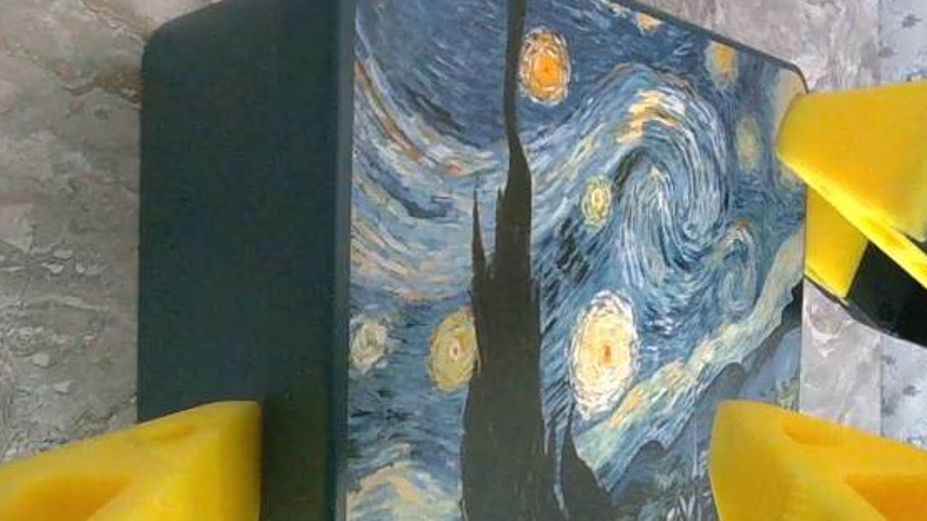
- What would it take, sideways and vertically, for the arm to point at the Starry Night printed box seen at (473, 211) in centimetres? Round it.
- Left by 0 centimetres and up by 3 centimetres.
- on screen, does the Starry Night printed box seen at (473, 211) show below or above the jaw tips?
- Above.
